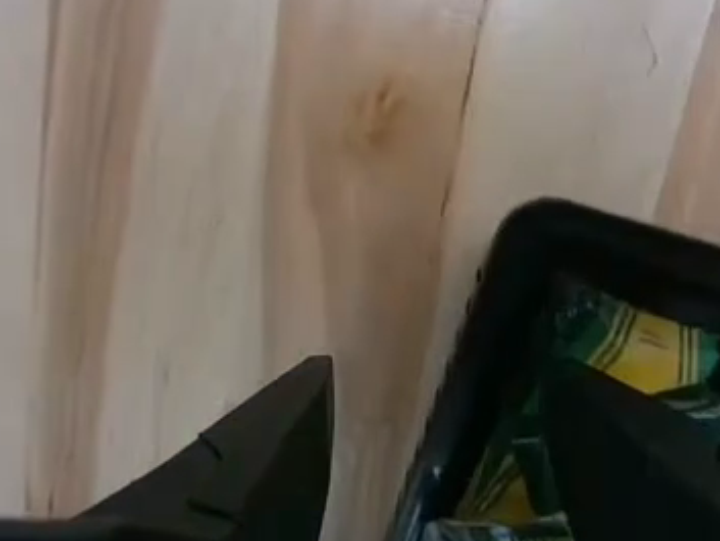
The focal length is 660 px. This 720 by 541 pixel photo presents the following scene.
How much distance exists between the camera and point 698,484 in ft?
0.210

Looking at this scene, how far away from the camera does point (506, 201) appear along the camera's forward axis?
14.3 cm

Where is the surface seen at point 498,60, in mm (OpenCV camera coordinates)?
(28, -43, 134)

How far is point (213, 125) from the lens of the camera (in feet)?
0.448

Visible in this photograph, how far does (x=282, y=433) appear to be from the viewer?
0.246 feet

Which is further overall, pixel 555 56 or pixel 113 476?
pixel 113 476

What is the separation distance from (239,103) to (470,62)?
48 millimetres

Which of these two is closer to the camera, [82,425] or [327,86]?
[327,86]

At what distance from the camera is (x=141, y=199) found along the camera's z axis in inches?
5.54

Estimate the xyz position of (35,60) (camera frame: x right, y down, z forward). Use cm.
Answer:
(-6.4, -4.2, 13.2)

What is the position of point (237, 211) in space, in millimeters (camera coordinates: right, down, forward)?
(-26, -13, 142)

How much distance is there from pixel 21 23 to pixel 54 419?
0.285 ft

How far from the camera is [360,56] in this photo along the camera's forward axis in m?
0.133

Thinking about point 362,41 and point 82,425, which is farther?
point 82,425

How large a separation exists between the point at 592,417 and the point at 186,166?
0.095 m

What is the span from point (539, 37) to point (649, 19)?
0.076 ft

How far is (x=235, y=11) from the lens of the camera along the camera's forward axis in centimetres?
13.0

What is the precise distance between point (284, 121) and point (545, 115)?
5.5 cm

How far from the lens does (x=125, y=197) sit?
14.0 cm

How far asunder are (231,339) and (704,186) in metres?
0.111

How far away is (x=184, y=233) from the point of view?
0.143m
